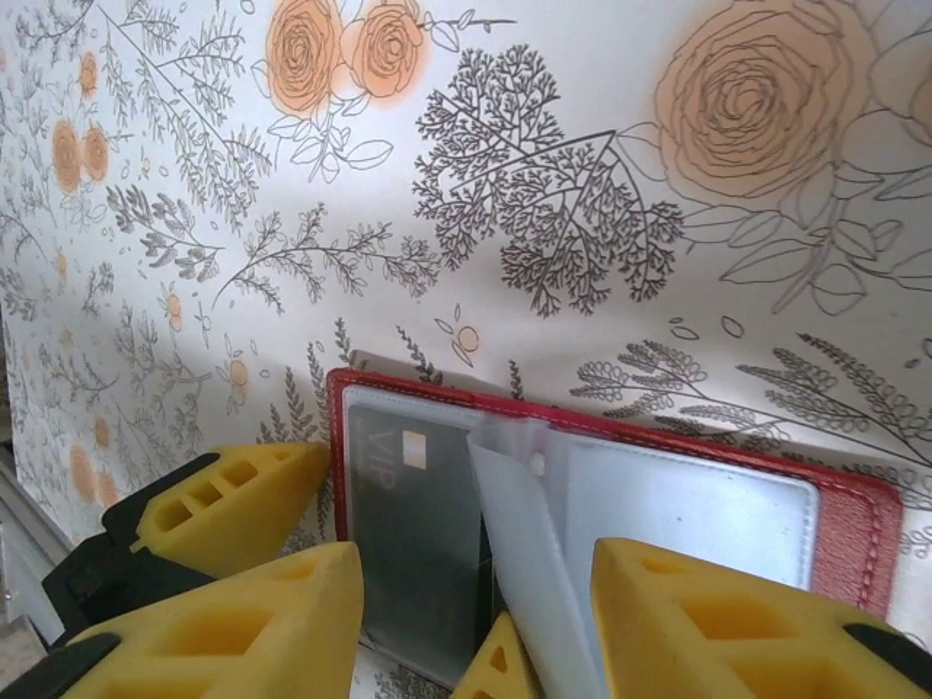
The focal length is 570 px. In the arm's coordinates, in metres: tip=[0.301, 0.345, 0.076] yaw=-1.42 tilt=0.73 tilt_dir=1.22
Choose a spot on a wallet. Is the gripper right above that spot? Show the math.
Wallet: pixel (859, 517)
Going straight down, the gripper lands at: (621, 470)
Error right in the picture ≈ 0.049 m
Error up in the picture ≈ -0.001 m
Picture right, in the arm's axes = (cos(yaw), sin(yaw)) = (cos(-1.42), sin(-1.42)) = (0.150, -0.989)
Picture up, in the arm's axes = (-sin(yaw), cos(yaw)) = (0.989, 0.150)
Move = error right × picture right + error up × picture up = 0.049 × (0.150, -0.989) + (-0.001) × (0.989, 0.150) = (0.006, -0.049) m
New position = tip + move = (0.301, 0.345) + (0.006, -0.049) = (0.307, 0.296) m
Length of the move = √(0.006² + (-0.049)²) = 0.049 m
Lined up (within 0.02 m)? 0.049 ≥ 0.02, so no
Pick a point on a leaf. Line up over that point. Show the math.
Leaf: pixel (532, 554)
Going straight down, the gripper lands at: (621, 470)
Error right in the picture ≈ -0.020 m
Error up in the picture ≈ -0.023 m
Picture right, in the arm's axes = (cos(yaw), sin(yaw)) = (cos(-1.42), sin(-1.42)) = (0.150, -0.989)
Picture up, in the arm's axes = (-sin(yaw), cos(yaw)) = (0.989, 0.150)
Move = error right × picture right + error up × picture up = -0.020 × (0.150, -0.989) + (-0.023) × (0.989, 0.150) = (-0.026, 0.016) m
New position = tip + move = (0.301, 0.345) + (-0.026, 0.016) = (0.275, 0.361) m
Length of the move = √((-0.026)² + 0.016²) = 0.031 m
Lined up already (within 0.02 m)? 0.031 ≥ 0.02, so no
